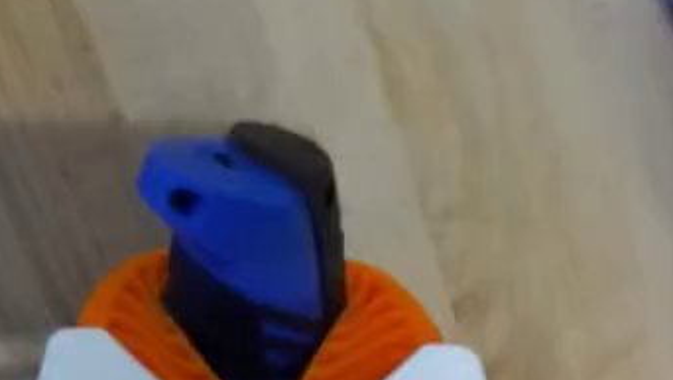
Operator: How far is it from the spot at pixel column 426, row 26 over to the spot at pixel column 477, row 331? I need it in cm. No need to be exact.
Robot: 13cm
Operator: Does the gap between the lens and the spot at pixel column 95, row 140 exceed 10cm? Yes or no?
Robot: yes
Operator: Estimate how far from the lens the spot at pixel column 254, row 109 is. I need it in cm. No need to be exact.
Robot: 26cm
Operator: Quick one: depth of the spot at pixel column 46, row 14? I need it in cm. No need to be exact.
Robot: 22cm
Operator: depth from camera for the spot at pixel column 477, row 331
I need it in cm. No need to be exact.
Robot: 33cm
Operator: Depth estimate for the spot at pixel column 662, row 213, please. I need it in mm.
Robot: 362mm
